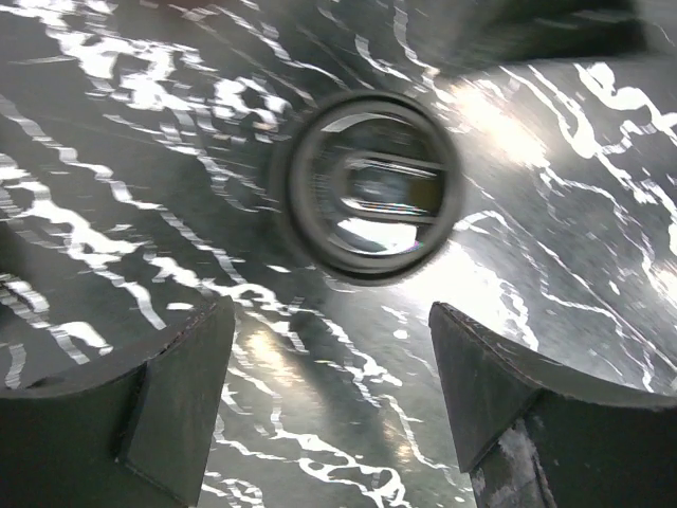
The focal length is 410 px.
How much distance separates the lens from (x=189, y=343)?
0.104m

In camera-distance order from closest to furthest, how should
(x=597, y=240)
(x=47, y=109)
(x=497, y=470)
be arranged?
(x=497, y=470) → (x=47, y=109) → (x=597, y=240)

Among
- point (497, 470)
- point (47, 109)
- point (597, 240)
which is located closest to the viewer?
point (497, 470)

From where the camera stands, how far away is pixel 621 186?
298mm

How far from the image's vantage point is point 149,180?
26.5cm

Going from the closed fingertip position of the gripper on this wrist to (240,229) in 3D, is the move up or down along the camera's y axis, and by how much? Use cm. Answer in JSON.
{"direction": "up", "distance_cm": 3.8}

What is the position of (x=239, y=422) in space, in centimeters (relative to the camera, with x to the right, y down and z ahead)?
(-6.9, 11.3, 28.1)

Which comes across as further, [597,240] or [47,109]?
[597,240]

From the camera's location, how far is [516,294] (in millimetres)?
295

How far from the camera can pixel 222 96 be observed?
0.872 ft

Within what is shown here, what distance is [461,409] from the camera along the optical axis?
0.377 ft

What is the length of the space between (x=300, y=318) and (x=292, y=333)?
12mm

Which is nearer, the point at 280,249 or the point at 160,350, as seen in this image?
the point at 160,350

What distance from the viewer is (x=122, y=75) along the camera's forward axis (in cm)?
25.9

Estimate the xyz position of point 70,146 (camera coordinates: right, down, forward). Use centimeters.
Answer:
(-17.1, -7.0, 25.8)

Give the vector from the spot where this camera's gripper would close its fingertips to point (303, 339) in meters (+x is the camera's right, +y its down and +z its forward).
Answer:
(-0.023, 0.036, 0.132)

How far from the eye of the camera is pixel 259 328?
0.278 meters

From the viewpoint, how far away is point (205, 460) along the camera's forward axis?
119mm

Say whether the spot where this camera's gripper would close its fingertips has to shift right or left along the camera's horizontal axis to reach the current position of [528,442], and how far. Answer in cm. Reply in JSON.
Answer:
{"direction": "right", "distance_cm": 3.7}

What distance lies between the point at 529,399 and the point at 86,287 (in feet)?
0.903

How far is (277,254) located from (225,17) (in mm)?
156

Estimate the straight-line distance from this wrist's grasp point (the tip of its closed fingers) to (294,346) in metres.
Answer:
0.141

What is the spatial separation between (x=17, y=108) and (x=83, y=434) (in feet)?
0.915

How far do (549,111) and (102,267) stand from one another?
322 millimetres

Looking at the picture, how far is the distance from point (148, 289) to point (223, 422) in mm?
103

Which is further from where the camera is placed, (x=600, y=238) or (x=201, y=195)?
(x=600, y=238)

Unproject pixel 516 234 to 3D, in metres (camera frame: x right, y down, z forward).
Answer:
(0.126, -0.017, 0.292)
